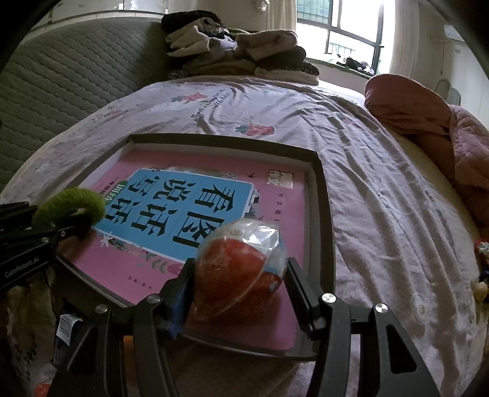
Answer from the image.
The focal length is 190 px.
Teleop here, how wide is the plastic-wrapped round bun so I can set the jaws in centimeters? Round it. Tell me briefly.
5 centimeters
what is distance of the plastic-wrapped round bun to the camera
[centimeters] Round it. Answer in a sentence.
It's 9 centimeters away.
